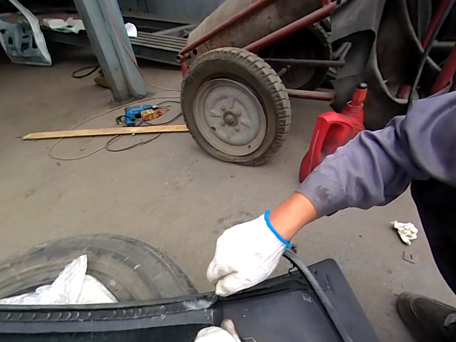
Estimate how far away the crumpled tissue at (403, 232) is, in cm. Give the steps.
Edge pixels: (395, 220), (410, 245)
True size ≈ 8.3 cm
Size in pixels = √((410 − 395)² + (245 − 220)²) = 29 px
Focal length ≈ 230 px
Distance from the camera = focal length × true size ÷ size in pixels = 230 × 8.3 ÷ 29 = 65.8 cm
